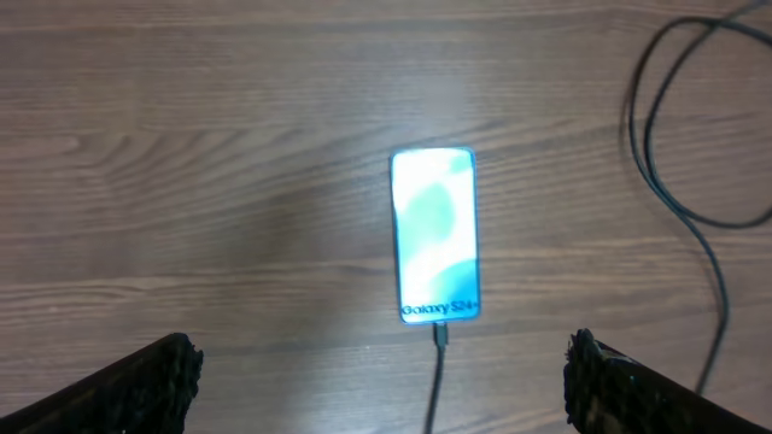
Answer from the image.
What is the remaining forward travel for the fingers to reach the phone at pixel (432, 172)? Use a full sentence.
The axial distance from the jaws to the phone at pixel (432, 172) is 0.264 metres.
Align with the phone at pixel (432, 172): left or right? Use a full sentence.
For alignment with the phone at pixel (432, 172), the direction of travel is right.
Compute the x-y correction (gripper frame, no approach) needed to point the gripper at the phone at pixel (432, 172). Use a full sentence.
The sideways and vertical offset from the gripper's axis to the phone at pixel (432, 172) is 0.041 metres right and 0.047 metres down.
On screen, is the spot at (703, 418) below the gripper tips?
Yes.
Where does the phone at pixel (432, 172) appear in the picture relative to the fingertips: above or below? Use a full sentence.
In the picture, the phone at pixel (432, 172) is above the fingertips.
